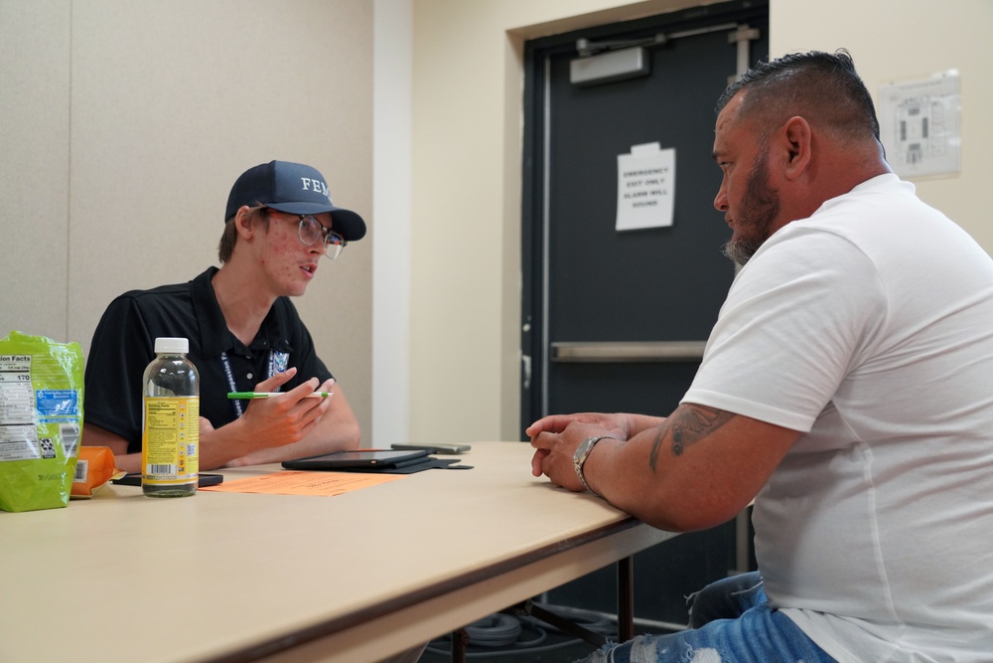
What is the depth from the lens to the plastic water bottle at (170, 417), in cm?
118.8
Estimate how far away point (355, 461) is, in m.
1.526
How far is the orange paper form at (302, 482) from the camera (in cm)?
134.3
